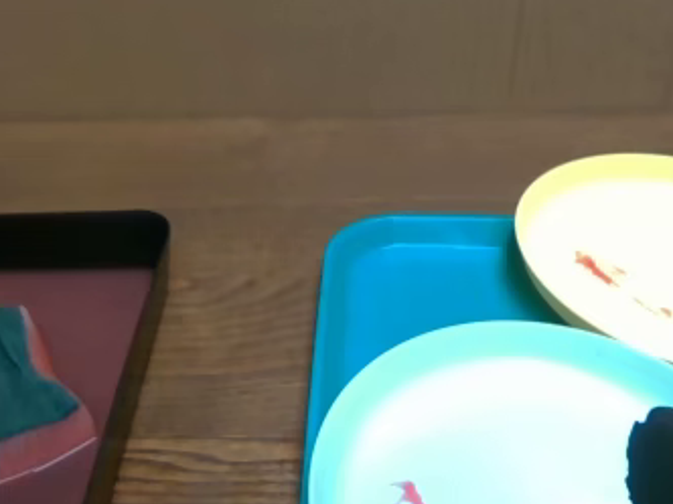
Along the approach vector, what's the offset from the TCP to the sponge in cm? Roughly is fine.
Roughly 16 cm
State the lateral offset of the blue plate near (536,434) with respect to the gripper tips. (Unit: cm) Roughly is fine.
Right: 10 cm
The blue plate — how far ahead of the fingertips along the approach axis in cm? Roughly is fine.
Roughly 14 cm
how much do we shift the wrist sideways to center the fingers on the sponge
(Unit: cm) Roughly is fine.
Left: 14 cm
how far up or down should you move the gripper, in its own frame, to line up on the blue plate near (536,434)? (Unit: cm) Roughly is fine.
Down: 15 cm
